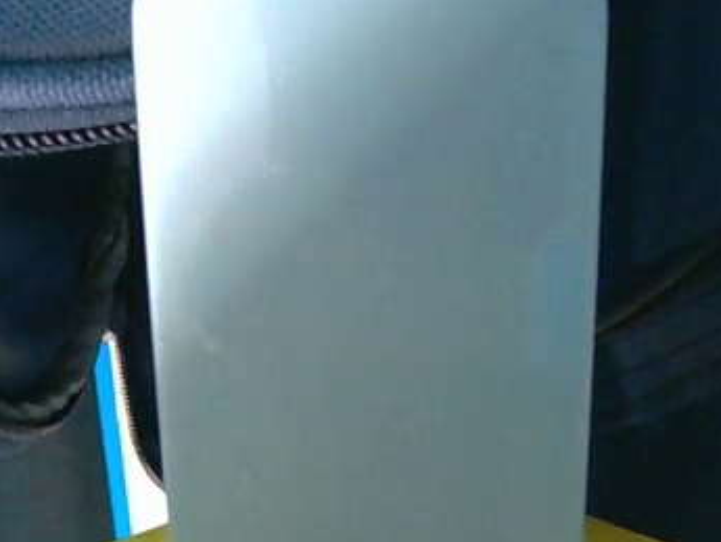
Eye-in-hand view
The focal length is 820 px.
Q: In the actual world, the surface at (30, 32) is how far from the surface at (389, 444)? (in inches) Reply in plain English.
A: The vector from the surface at (30, 32) to the surface at (389, 444) has a length of 2.3 inches.
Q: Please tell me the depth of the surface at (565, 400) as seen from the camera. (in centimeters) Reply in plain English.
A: The surface at (565, 400) sits 5.8 centimeters from the camera.
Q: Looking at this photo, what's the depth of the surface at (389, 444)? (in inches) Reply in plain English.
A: From where the picture was taken, the surface at (389, 444) is about 2.3 inches away.
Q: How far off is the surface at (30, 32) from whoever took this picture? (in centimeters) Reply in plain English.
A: The surface at (30, 32) has a depth from the camera of 8.4 centimeters.
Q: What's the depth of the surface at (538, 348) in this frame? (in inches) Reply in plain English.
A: In camera coordinates, the surface at (538, 348) has a depth of 2.2 inches.
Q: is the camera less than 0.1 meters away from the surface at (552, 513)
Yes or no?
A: yes
